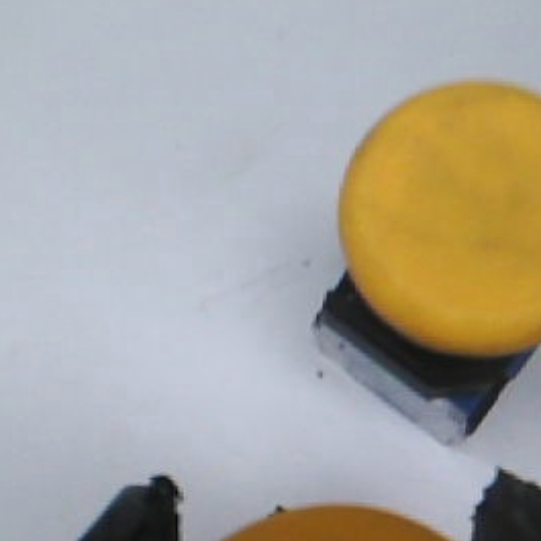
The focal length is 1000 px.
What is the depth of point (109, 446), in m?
0.202
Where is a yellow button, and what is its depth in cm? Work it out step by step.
Position in the image: (478, 194)
Edge pixels: (479, 82), (479, 356)
Size in pixels = 356 − 82 = 274 px
Physical size ≈ 3.8 cm
Distance from the camera = focal length × physical size / size in pixels = 1000 × 3.8 / 274 = 13.9 cm
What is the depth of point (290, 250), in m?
0.213
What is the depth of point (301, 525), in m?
0.106
